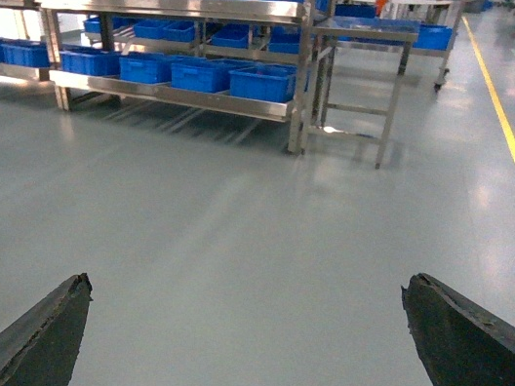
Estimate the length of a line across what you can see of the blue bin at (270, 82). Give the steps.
True size ~ 39.8 cm
Opposite edges: (230, 81), (295, 84)
Size in pixels = sqrt((295 - 230)**2 + (84 - 81)**2) = 65 px
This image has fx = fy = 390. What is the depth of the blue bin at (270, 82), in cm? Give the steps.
Depth = focal length * true size / size in pixels = 390 * 39.8 / 65 = 238.8 cm
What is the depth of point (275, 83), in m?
2.26
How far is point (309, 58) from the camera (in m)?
2.40
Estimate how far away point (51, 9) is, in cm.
278.5
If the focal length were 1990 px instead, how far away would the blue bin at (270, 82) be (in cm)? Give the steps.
Depth = focal length * true size / size in pixels = 1990 * 39.8 / 65 = 1218.5 cm
